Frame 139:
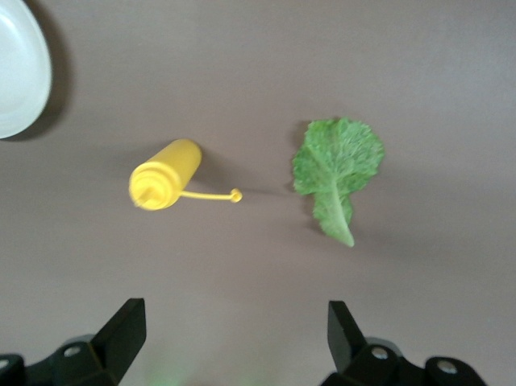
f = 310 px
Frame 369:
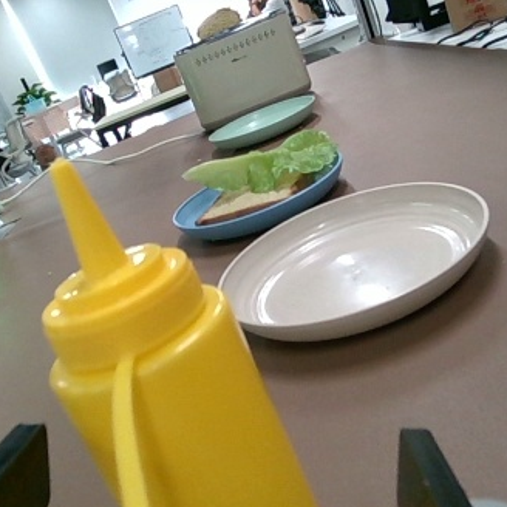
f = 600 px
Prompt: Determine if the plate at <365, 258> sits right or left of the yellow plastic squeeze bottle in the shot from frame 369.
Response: right

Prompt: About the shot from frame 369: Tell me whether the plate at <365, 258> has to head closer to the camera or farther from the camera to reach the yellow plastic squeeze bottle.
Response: closer

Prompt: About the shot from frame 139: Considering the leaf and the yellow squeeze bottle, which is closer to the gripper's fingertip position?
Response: yellow squeeze bottle

